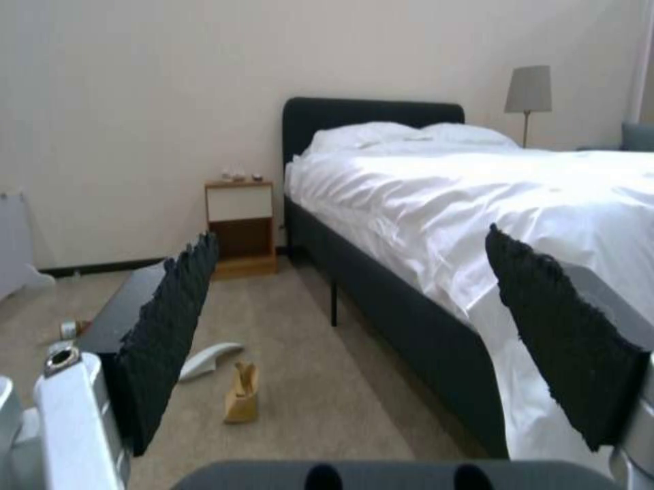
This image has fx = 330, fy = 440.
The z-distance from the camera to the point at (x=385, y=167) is 1.1 m.
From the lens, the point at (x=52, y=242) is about 2.0 m away.
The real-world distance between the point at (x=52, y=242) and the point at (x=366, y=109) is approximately 2.1 m.
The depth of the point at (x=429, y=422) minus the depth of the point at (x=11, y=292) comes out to -0.8 m.
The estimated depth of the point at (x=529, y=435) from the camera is 0.5 m.
